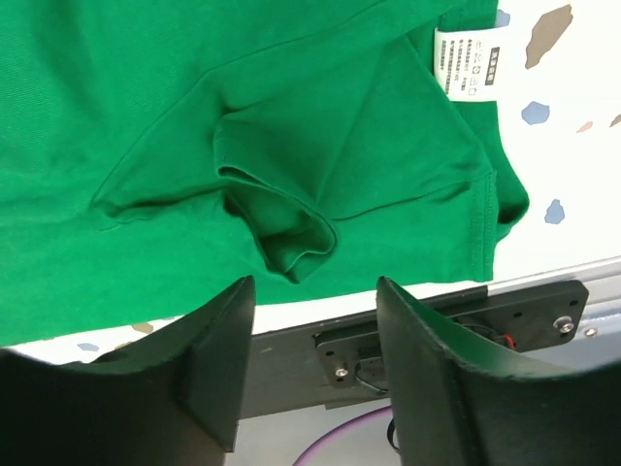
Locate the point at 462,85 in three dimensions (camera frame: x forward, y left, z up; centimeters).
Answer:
(17.6, -6.7, 7.1)

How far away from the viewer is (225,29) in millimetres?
149

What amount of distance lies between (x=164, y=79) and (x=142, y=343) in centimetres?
12.0

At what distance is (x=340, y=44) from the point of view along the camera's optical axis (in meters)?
0.156

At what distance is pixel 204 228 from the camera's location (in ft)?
0.663

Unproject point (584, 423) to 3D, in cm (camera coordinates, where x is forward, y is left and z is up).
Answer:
(3.9, -2.8, -1.9)

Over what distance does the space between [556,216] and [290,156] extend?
17.1 cm

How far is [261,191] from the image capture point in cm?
19.4

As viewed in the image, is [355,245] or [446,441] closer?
[446,441]

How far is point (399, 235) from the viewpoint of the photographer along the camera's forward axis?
224 millimetres

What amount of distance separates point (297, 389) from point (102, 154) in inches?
9.61

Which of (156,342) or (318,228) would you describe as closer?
(156,342)

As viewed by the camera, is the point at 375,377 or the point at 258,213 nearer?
the point at 258,213

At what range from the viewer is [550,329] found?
0.298m

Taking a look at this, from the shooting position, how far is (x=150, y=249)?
22.3cm

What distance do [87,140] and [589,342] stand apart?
394mm

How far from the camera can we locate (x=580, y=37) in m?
0.167

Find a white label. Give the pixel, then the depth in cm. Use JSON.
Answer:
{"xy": [469, 63], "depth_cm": 17.0}
